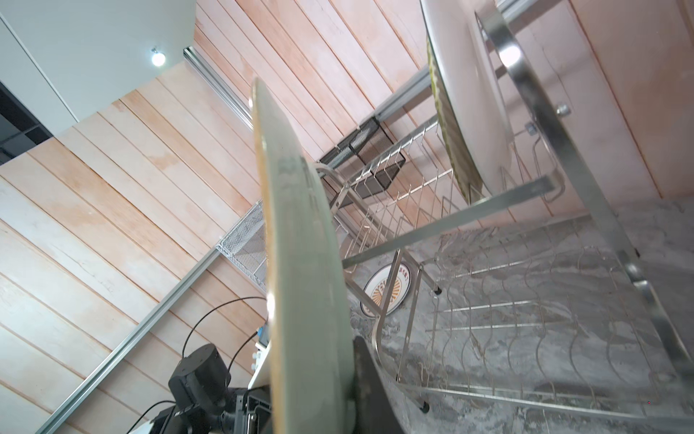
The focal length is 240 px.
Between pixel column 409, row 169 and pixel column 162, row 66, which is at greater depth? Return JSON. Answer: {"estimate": "pixel column 162, row 66"}
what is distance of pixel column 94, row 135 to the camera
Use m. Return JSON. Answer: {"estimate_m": 0.696}
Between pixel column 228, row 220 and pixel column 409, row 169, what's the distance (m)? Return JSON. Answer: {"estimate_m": 0.602}
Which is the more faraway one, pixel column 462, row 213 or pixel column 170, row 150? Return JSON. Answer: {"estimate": "pixel column 170, row 150"}
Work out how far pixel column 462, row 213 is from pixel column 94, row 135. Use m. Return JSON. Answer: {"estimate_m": 0.956}
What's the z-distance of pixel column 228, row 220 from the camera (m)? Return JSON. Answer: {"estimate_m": 0.827}
